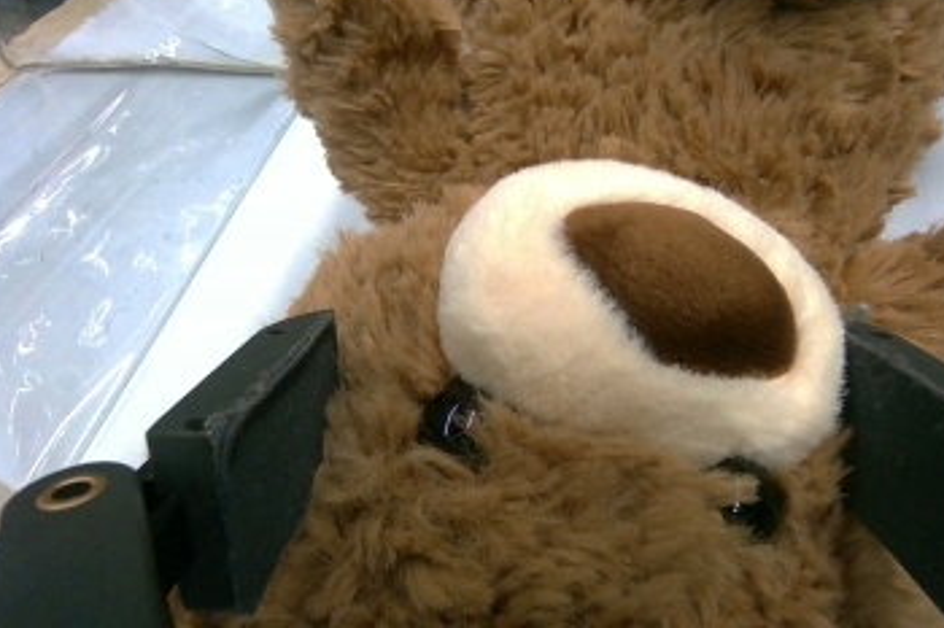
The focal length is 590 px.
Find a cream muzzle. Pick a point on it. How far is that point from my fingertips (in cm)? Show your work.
Where the fingertips would meet: at (565, 343), depth ≈ 11.4 cm
Cream muzzle: at (524, 311), depth ≈ 8.2 cm
Forward = object depth - fingertip depth = 8.2 - 11.4 = -3.2 cm
Right of the fingertips ≈ -0.8 cm
Down from the fingertips ≈ -0.7 cm
Straight-line distance = √(forward² + right² + down²) = √((-3.2)² + (-0.8)² + (-0.7)²) = 3.4 cm
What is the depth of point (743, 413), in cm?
8.0
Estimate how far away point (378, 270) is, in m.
0.104
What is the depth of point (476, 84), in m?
0.142
